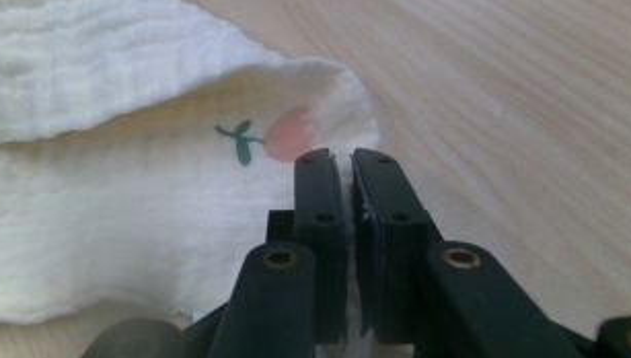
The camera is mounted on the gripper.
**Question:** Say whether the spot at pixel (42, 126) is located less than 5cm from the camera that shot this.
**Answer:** No

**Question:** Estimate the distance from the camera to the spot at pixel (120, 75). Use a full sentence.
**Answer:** From the viewpoint of this photo, the spot at pixel (120, 75) is 11.1cm away.

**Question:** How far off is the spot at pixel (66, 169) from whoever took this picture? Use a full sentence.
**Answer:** From the viewpoint of this photo, the spot at pixel (66, 169) is 11.0cm away.

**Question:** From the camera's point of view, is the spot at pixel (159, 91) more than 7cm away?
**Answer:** Yes

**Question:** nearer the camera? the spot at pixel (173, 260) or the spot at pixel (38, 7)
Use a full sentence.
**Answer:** In this photo, of the spot at pixel (173, 260) and the spot at pixel (38, 7), the one closer to the camera is the spot at pixel (173, 260).

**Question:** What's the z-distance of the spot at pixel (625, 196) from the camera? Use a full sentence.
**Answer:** The z-distance from the camera to the spot at pixel (625, 196) is 10.9cm.

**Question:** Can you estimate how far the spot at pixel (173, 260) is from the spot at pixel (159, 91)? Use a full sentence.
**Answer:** Between the spot at pixel (159, 91) and the spot at pixel (173, 260), the distance is 4.1cm.

